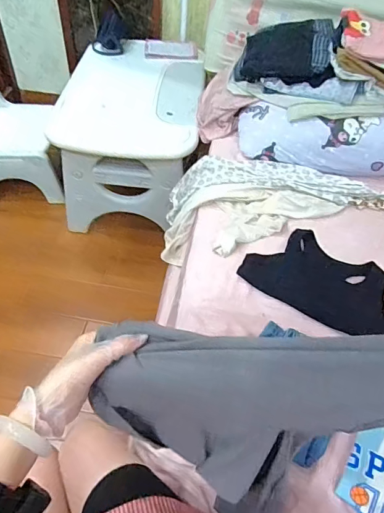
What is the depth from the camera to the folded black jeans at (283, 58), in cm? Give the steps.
Edge pixels: (233, 73), (334, 73)
Actual size across the line of sight ≈ 28.8 cm
Size in the image = 334 − 233 = 101 px
Focal length ≈ 400 px
Depth = focal length × actual size ÷ size in the image = 400 × 28.8 ÷ 101 = 114.1 cm
